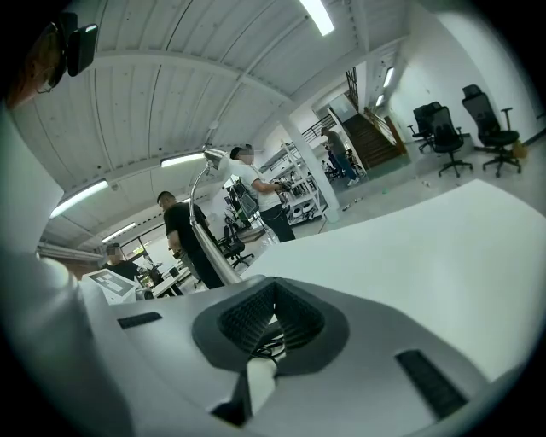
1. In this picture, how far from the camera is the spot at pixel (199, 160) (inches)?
That's 119.3 in.
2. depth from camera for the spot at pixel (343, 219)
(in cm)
Roughly 218.2 cm.
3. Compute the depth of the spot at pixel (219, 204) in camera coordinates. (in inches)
That's 211.5 in.
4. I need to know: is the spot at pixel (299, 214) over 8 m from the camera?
nope
